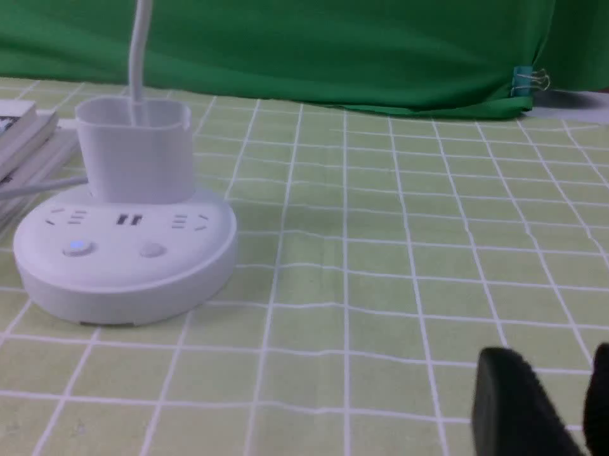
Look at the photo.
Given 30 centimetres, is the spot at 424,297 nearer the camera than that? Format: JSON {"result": false}
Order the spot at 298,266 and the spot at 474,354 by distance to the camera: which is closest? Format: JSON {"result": "spot at 474,354"}
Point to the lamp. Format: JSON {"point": [125, 259]}
